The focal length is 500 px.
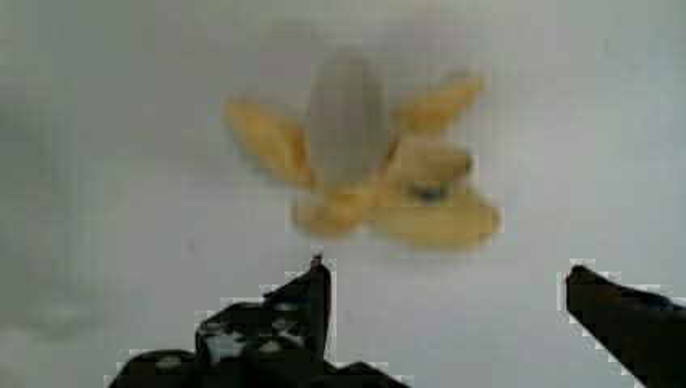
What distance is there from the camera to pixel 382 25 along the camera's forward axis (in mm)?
252

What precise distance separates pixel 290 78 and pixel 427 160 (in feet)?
0.264

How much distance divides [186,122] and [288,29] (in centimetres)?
6.9

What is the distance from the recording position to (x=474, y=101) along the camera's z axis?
250mm

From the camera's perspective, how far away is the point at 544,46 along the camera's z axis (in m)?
0.248

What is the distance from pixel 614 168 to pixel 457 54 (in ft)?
0.307

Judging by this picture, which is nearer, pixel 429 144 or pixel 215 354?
pixel 215 354

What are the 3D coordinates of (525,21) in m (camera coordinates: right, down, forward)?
(0.087, -0.084, 0.251)

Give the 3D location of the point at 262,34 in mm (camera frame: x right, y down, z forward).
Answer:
(-44, -78, 252)

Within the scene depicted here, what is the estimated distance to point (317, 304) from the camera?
128 millimetres

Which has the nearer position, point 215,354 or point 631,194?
point 215,354

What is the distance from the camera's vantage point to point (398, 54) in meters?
0.251

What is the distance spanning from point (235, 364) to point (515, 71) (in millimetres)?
203

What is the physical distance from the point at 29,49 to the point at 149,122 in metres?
0.068

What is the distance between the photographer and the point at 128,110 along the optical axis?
249 mm

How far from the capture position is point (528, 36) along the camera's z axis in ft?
0.819

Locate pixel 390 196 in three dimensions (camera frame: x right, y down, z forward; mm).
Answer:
(20, 4, 244)

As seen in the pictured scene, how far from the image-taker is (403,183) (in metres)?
0.244

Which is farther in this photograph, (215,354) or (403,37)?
(403,37)

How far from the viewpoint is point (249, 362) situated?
0.318ft
